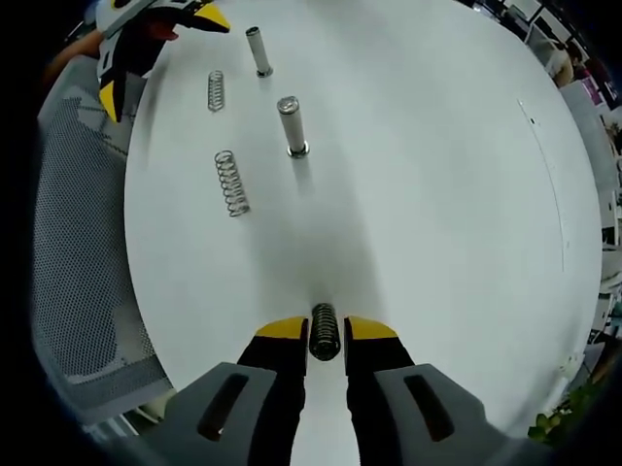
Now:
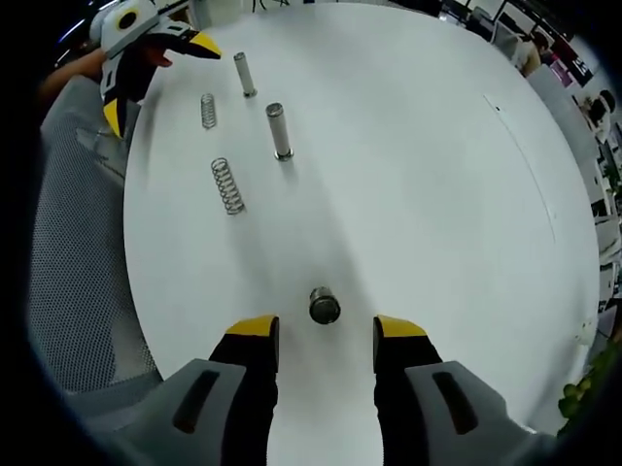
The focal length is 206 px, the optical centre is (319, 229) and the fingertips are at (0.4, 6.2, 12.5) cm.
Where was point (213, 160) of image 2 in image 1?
[217, 153]
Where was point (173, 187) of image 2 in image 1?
[174, 177]
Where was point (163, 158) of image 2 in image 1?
[166, 142]
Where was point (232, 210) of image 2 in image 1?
[235, 211]
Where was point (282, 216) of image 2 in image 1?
[290, 222]
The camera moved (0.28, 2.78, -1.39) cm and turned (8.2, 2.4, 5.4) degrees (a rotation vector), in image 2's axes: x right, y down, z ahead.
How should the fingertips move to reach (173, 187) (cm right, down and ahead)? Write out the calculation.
In image 1: (174, 177)
Lens distortion: large, but it mostly cancels out here
Corrected for the turn = (174, 177) rotated by (-8.2, -2.4, -5.4) degrees = (161, 221)
Disparity in y = 221 - 187 = 34 px
Pixels from centre = 221 - 229 = -8 px
Depth = (focal length · move down - pixels from centre · move ahead) / disparity = (206 · 2.78 - (-8) · (-1.39)) / 34 = (572.68 - 11.12) / 34 = 561.56 / 34 = 16.5 cm
Right of the camera ≈ -14.5 cm
Down from the camera ≈ -4.1 cm
Offset = (right, down, depth) - fingertips = (-14.5, -4.1, 16.5) - (0.4, 6.2, 12.5) = (-14.9, -10.3, 4.0) cm
If I closed now, would that point be between the fingertips? no
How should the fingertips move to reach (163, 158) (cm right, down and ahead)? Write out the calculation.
In image 1: (166, 142)
Lens distortion: large, but it mostly cancels out here
Corrected for the turn = (166, 142) rotated by (-8.2, -2.4, -5.4) degrees = (153, 187)
Disparity in y = 187 - 158 = 29 px
Pixels from centre = 187 - 229 = -42 px
Depth = (focal length · move down - pixels from centre · move ahead) / disparity = (206 · 2.78 - (-42) · (-1.39)) / 29 = (572.68 - 58.38) / 29 = 514.3 / 29 = 17.7 cm
Right of the camera ≈ -17.9 cm
Down from the camera ≈ -8.2 cm
Offset = (right, down, depth) - fingertips = (-17.9, -8.2, 17.7) - (0.4, 6.2, 12.5) = (-18.3, -14.4, 5.2) cm
If I closed now, would that point be between the fingertips? no
